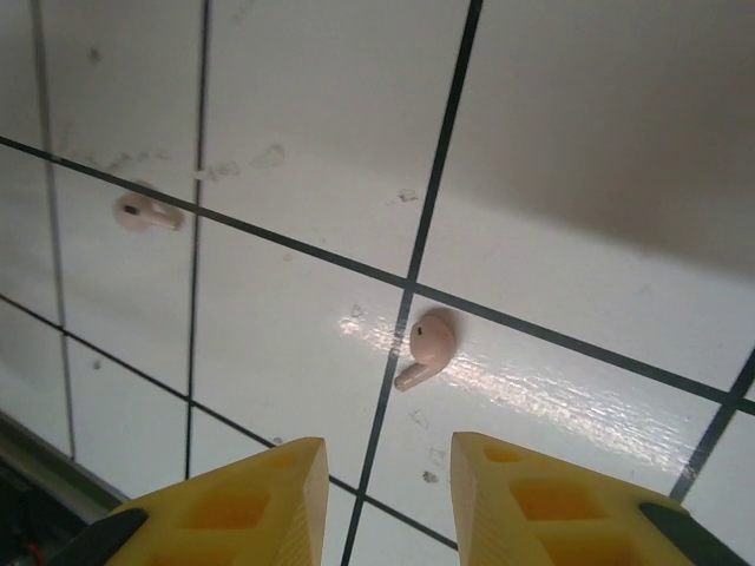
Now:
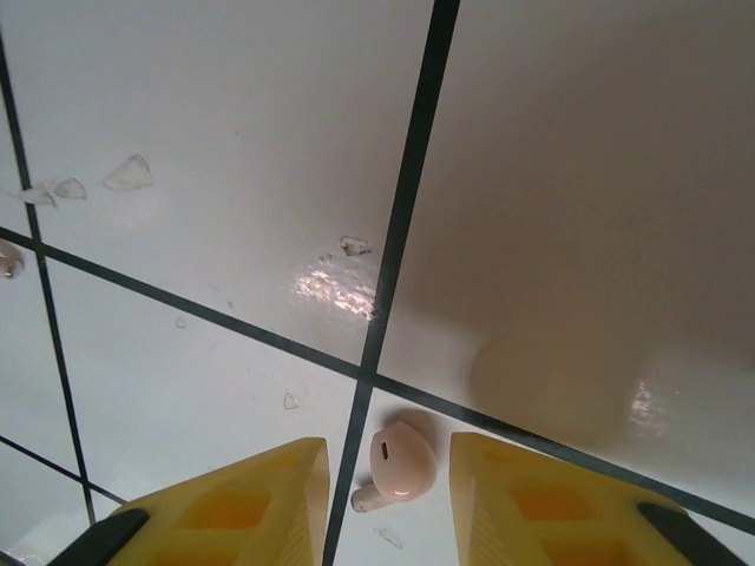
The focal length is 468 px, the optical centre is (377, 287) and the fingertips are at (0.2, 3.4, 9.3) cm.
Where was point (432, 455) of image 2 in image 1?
[452, 338]
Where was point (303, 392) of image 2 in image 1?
[366, 301]
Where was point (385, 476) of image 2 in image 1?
[419, 346]
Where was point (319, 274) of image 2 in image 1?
[383, 216]
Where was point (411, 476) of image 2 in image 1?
[437, 348]
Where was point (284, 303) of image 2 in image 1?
[360, 237]
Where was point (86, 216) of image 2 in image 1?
[236, 186]
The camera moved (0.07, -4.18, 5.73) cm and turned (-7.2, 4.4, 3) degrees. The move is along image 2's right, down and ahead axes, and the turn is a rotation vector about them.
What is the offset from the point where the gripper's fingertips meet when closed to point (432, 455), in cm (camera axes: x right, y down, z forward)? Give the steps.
Match in image 1: (452, 338)
Lens distortion: small
Without the rotation = (452, 338) rotated by (7.2, -4.4, -3) degrees = (416, 276)
Disparity in y = 276 − 455 = -179 px
Pixels from centre = 276 − 287 = -11 px
Depth = (focal length × move down − pixels from centre × move ahead) / disparity = (468 × (-4.18) − (-11) × 5.73) / (-179) = (-1956.24 − (-63.03)) / (-179) = -1893.21 / (-179) = 10.6 cm
Right of the camera = (x − centre x) × depth / focal length = (432 − 377) × 10.6 / 468 = 1.2 cm
Down from the camera = (y − centre y) × depth / focal length = (455 − 287) × 10.6 / 468 = 3.8 cm
From the fingertips = (right, down, depth) − fingertips = (1.2, 3.8, 10.6) − (0.2, 3.4, 9.3) = (1.0, 0.4, 1.3) cm
Would the fingertips close on that exact spot? maybe
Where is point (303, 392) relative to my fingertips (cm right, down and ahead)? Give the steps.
Match in image 1: (366, 301)
Lens distortion: small
Without the rotation = (366, 301) rotated by (7.2, -4.4, -3) degrees = (329, 243)
Disparity in y = 243 − 392 = -149 px
Pixels from centre = 243 − 287 = -44 px
Depth = (focal length × move down − pixels from centre × move ahead) / disparity = (468 × (-4.18) − (-44) × 5.73) / (-149) = (-1956.24 − (-252.12)) / (-149) = -1704.12 / (-149) = 11.4 cm
Right of the camera = (x − centre x) × depth / focal length = (303 − 377) × 11.4 / 468 = -1.8 cm
Down from the camera = (y − centre y) × depth / focal length = (392 − 287) × 11.4 / 468 = 2.6 cm
From the fingertips = (right, down, depth) − fingertips = (-1.8, 2.6, 11.4) − (0.2, 3.4, 9.3) = (-2.0, -0.8, 2.1) cm
Would the fingertips close on that exact spot? no
